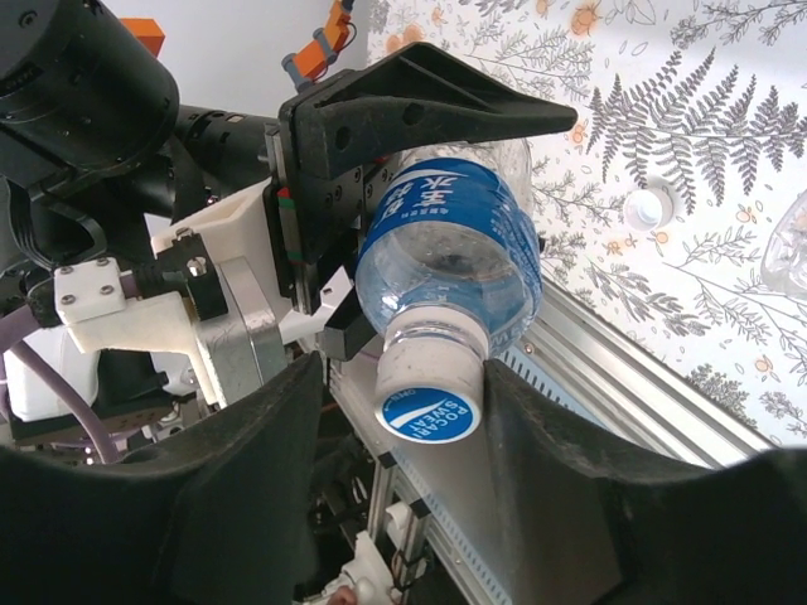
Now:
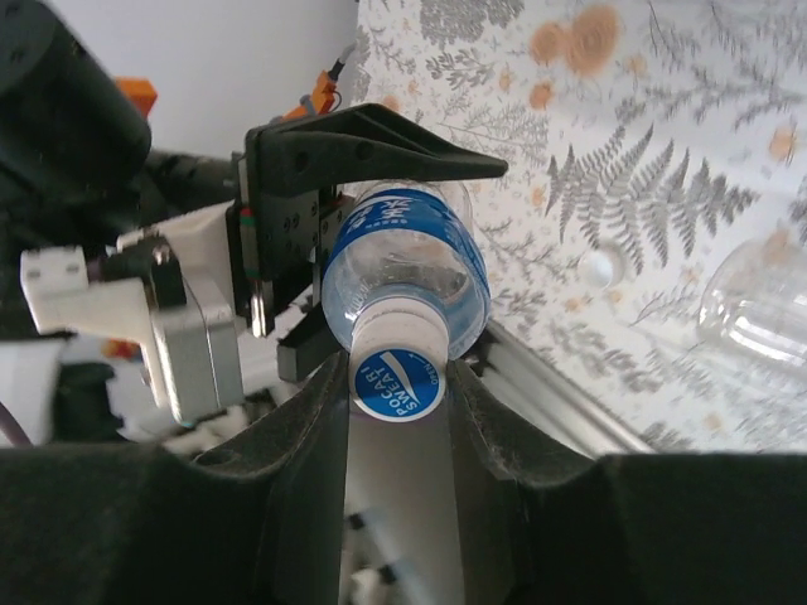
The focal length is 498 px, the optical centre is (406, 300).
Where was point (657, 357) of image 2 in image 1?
[706, 300]
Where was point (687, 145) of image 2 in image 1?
[754, 71]
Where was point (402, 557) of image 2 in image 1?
[433, 492]
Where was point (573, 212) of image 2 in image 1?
[618, 149]
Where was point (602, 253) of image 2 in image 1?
[649, 193]
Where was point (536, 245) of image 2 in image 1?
[575, 185]
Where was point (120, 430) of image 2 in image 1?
[164, 385]
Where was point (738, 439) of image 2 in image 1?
[791, 381]
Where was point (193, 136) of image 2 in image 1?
[205, 80]
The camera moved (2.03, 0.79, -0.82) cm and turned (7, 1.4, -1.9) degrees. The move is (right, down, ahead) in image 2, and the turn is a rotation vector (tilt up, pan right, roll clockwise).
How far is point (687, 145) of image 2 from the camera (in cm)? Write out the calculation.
Match in image 1: (754, 71)
Lens distortion: small
Without the rotation = (754, 71) rotated by (-7, -1.4, 1.9) degrees = (727, 155)
Shift in x = 727 - 687 = 40 px
Pixels from centre = 727 - 406 = 321 px
Depth = (focal length * move right - pixels from centre * move ahead) / shift = (498 * 2.03 - 321 * (-0.82)) / 40 = (1010.94 - (-263.22)) / 40 = 1274.16 / 40 = 31.9 cm
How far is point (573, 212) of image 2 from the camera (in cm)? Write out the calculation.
Match in image 1: (618, 149)
Lens distortion: small
Without the rotation = (618, 149) rotated by (-7, -1.4, 1.9) degrees = (602, 221)
Shift in x = 602 - 573 = 29 px
Pixels from centre = 602 - 406 = 196 px
Depth = (focal length * move right - pixels from centre * move ahead) / shift = (498 * 2.03 - 196 * (-0.82)) / 29 = (1010.94 - (-160.72)) / 29 = 1171.66 / 29 = 40.4 cm
